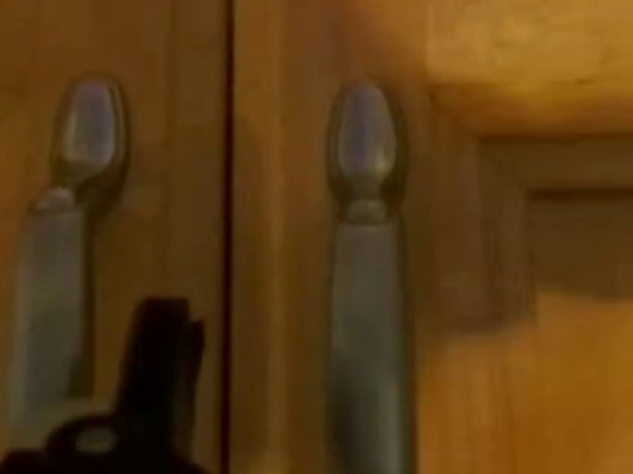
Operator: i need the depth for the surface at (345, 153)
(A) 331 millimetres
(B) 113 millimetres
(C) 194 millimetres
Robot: C
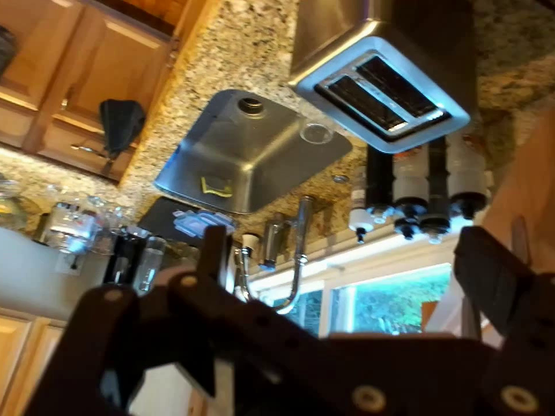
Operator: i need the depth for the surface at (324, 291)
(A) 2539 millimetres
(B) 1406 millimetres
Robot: B
